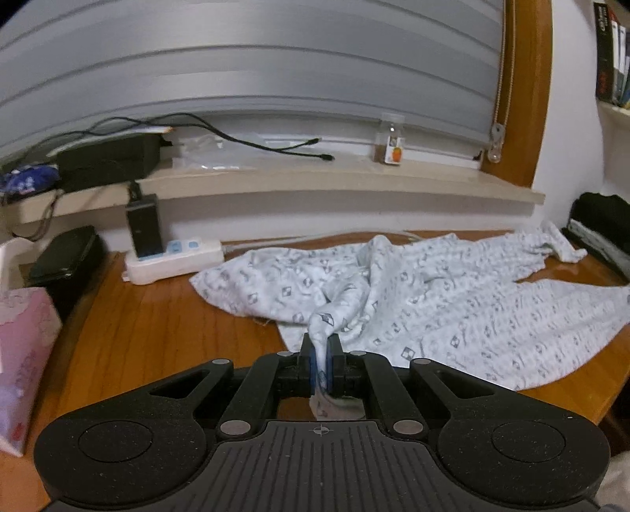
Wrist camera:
please estimate depth for the spot at <293, 360>
(a) 10.2 centimetres (b) 5.1 centimetres
a

please estimate depth for the spot at <204, 330>
(a) 6.7 centimetres (b) 26.1 centimetres (c) 13.2 centimetres (d) 3.4 centimetres
b

please estimate depth for the spot at <440, 178>
(a) 43.0 centimetres (b) 10.6 centimetres (c) 21.4 centimetres
a

please estimate depth for the spot at <501, 94>
(a) 297.5 centimetres (b) 162.1 centimetres (c) 48.1 centimetres (d) 88.3 centimetres
c

